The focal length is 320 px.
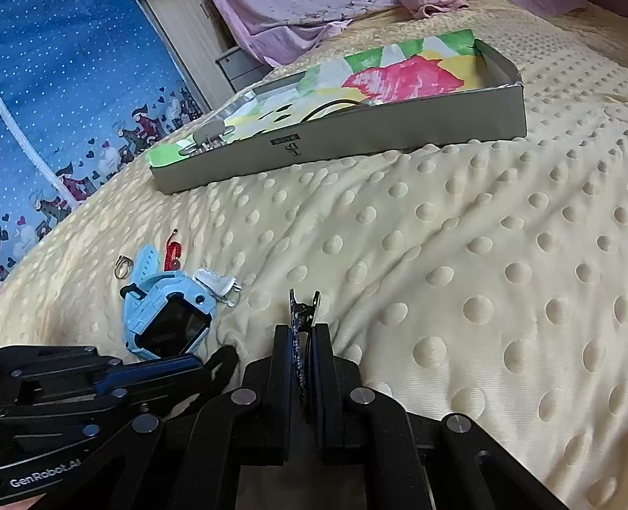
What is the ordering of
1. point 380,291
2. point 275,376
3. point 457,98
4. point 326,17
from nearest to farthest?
point 275,376 → point 380,291 → point 457,98 → point 326,17

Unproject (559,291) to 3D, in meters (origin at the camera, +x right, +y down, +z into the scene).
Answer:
(0.086, 0.013, 0.086)

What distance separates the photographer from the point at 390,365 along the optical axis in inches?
3.75

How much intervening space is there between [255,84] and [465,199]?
1.892 ft

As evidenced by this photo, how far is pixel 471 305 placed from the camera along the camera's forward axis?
9.7cm

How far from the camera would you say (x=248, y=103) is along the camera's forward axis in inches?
17.48

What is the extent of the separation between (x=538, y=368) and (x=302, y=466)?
0.080 m

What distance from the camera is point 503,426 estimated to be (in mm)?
72

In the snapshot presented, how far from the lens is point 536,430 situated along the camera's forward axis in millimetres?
68

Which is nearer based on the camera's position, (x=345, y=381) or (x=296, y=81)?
(x=345, y=381)

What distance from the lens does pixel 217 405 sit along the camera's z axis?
0.072 meters

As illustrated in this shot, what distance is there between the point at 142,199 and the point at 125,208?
0.024m

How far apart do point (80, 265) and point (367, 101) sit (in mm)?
347

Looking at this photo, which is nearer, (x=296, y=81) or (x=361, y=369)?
(x=361, y=369)

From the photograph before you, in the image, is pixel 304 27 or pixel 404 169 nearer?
pixel 404 169

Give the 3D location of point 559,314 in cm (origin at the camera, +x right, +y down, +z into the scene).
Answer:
(8.3, 2.0, 8.1)

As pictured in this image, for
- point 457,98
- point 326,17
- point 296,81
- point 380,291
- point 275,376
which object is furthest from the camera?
point 326,17

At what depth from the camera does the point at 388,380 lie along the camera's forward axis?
3.62 inches

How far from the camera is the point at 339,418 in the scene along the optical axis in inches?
2.87

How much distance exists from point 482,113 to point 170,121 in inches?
46.02

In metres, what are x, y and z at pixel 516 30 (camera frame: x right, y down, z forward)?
(0.382, -0.410, 0.381)

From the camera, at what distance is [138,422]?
0.202ft

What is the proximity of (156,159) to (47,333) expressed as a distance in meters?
0.221
